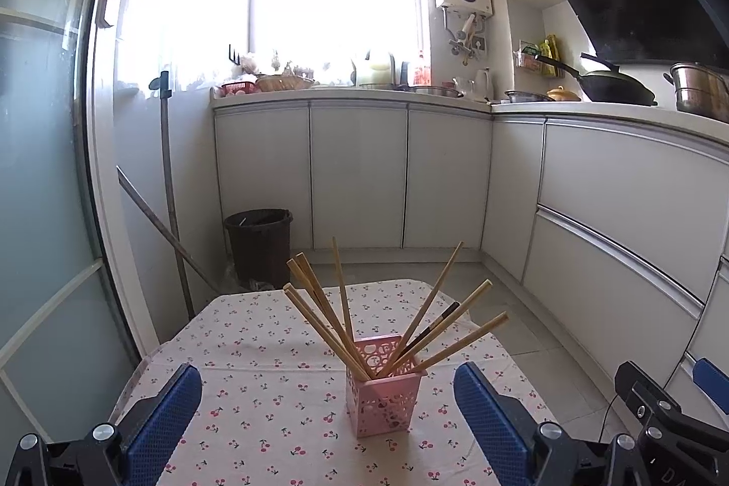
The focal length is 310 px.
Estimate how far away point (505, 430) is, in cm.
7.1
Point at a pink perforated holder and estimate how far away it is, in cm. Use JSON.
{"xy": [383, 390], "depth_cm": 30.6}
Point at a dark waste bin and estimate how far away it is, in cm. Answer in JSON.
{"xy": [260, 247], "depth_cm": 107.0}
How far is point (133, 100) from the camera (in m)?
0.549
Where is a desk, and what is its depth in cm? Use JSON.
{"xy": [280, 481], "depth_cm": 28.7}
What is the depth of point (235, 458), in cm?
31.2
